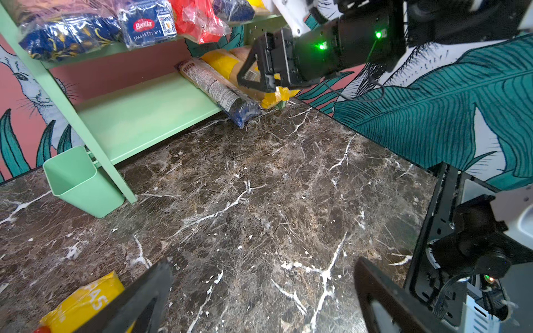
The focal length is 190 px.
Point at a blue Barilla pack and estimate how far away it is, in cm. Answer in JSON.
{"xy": [145, 16], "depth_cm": 21.0}
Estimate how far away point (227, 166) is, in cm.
47.8
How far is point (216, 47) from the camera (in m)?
0.653
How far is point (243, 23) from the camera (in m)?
0.321
